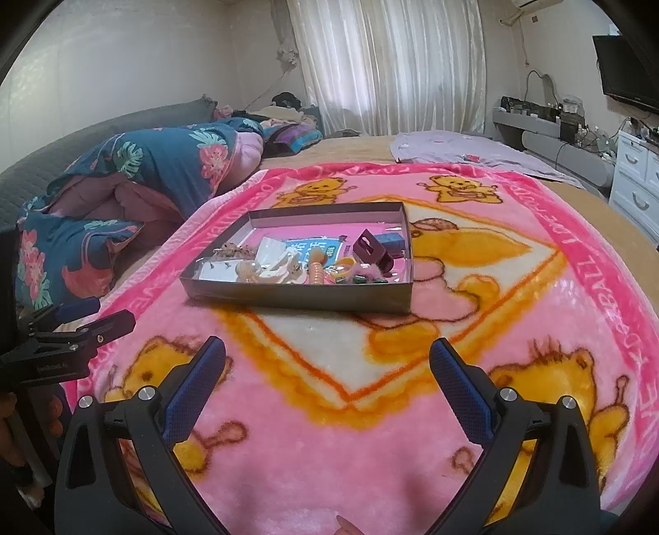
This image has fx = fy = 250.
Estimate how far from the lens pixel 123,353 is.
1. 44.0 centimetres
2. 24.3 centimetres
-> 2
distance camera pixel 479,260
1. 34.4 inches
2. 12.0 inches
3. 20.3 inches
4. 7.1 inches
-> 2
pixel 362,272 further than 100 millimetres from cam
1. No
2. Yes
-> 2
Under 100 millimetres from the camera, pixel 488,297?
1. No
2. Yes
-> 1
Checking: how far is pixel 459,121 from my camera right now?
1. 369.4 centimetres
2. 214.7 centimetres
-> 2
